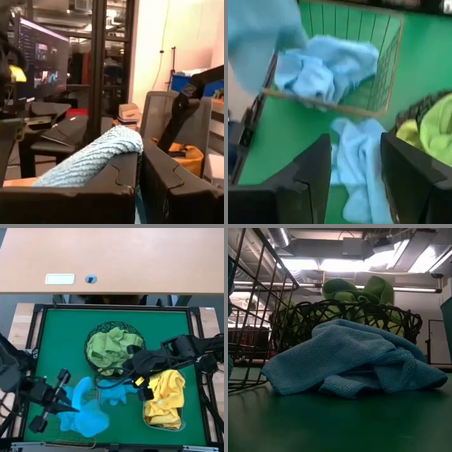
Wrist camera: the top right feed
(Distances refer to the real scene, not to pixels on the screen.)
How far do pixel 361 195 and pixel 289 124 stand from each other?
225 mm

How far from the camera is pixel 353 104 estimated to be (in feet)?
1.587

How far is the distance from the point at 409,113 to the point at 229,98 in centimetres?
139.5

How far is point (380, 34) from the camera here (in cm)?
54.7

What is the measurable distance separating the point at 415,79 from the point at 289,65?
1.002 feet

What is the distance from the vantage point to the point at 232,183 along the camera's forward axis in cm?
43.3

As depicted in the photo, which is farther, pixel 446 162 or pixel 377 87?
pixel 377 87

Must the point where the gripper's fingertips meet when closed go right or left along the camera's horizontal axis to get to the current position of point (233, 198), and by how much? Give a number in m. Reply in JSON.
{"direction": "left", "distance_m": 0.026}

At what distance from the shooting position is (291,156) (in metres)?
0.449

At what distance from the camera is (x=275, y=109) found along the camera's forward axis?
1.598 ft

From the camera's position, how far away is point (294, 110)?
1.593ft

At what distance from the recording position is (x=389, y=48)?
52.8 centimetres

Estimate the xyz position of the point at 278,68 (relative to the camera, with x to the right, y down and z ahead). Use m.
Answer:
(-0.122, -0.087, 0.398)

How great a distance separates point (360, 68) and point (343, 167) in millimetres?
214

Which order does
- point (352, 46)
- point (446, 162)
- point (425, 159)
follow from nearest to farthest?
1. point (425, 159)
2. point (446, 162)
3. point (352, 46)

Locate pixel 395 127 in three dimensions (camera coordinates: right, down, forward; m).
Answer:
(0.099, 0.028, 0.359)

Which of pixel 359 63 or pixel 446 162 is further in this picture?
pixel 359 63

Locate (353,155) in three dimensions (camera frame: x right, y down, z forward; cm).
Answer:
(2.5, 8.3, 38.7)

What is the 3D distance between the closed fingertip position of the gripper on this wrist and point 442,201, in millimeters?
59

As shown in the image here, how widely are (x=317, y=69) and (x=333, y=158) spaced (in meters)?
0.189

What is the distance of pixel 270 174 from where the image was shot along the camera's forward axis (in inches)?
17.23

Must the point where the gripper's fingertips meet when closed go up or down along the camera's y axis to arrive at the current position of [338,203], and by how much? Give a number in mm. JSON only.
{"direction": "down", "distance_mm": 171}

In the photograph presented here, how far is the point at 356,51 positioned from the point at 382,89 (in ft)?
0.393

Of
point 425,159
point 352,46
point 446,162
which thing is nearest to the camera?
point 425,159

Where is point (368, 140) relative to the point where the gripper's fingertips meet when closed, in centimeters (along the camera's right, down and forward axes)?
(4.6, 3.5, 26.6)

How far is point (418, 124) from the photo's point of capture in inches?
14.46
